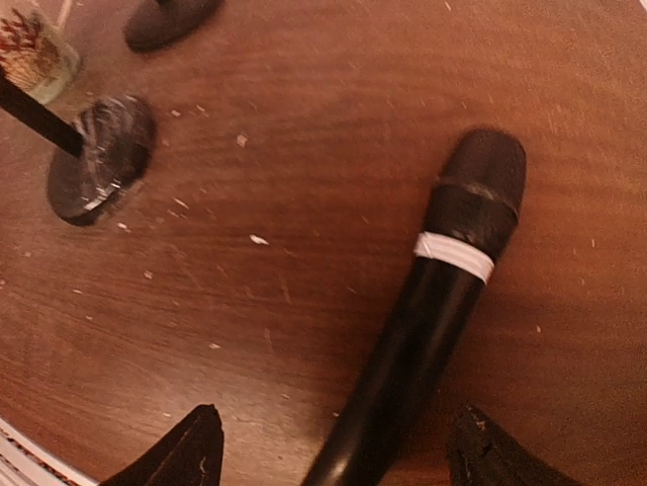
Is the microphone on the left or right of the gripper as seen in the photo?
From what I can see, right.

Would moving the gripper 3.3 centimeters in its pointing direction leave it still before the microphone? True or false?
True

